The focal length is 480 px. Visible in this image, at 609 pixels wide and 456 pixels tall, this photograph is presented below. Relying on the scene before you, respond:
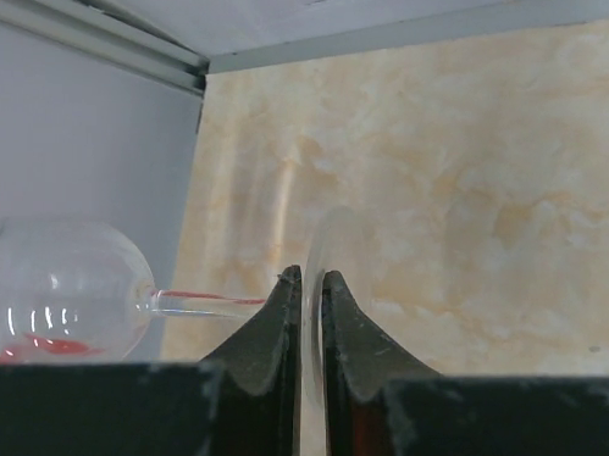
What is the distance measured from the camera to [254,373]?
7.4 centimetres

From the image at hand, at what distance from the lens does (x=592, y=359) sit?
0.601 ft

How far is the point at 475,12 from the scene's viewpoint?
23.6 cm

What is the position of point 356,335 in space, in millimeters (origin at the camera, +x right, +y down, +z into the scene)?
(10, 21, 94)

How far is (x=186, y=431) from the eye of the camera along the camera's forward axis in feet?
0.105

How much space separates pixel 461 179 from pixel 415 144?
34 millimetres

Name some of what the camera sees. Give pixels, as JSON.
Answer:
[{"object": "clear wine glass", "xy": [62, 288]}]

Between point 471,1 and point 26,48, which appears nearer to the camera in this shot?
point 471,1

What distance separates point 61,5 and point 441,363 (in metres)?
0.361

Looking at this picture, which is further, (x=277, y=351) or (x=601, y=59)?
(x=601, y=59)

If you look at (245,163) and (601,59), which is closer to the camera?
(601,59)

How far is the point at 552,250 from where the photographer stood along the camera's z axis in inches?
7.78

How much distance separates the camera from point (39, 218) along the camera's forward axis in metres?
0.377

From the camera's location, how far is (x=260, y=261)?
323 millimetres

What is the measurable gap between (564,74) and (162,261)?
34.4cm

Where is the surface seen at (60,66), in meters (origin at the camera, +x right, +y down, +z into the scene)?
(-0.192, -0.127, 0.373)

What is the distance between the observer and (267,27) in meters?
0.349

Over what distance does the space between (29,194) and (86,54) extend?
12.1cm
